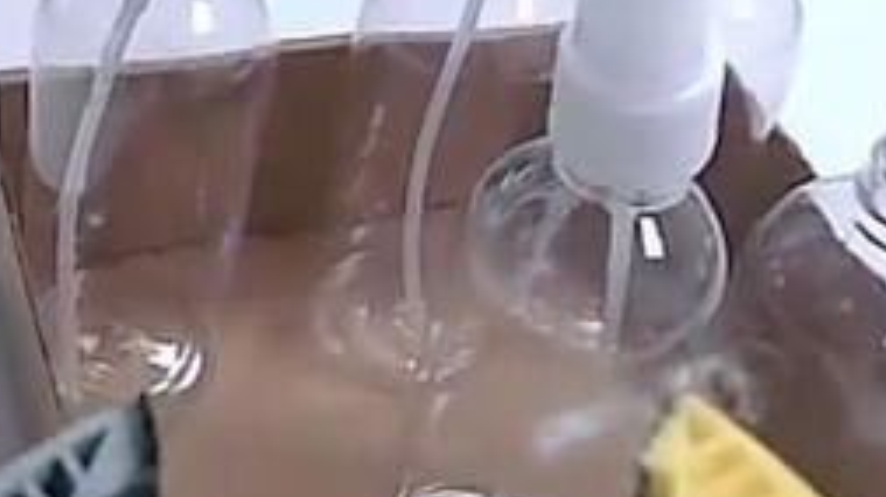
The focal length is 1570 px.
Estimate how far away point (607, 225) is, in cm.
22.9
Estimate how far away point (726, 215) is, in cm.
34.0
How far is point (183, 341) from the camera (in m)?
0.32
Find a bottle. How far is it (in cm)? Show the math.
Position in the image: (145, 155)
Endpoints: (36, 16), (269, 40)
Size in the image = sqrt((269 - 36)^2 + (40 - 16)^2) = 234 px
Real size: about 4.1 cm
Depth = focal length * real size / size in the image = 1570 * 4.1 / 234 = 27.5 cm
